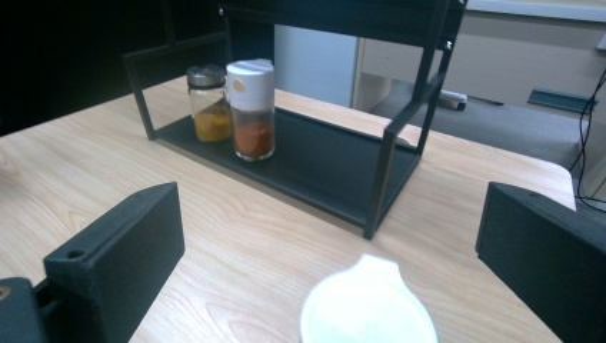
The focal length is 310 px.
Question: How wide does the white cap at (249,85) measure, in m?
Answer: About 0.061 m.

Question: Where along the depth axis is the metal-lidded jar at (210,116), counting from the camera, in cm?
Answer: About 48.9 cm.

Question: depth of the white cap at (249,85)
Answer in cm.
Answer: About 39.5 cm.

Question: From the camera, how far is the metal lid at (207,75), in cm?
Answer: About 46.0 cm.

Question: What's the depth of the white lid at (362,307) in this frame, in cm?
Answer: About 14.1 cm.

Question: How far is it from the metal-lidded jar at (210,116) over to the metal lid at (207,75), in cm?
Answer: About 6.4 cm.

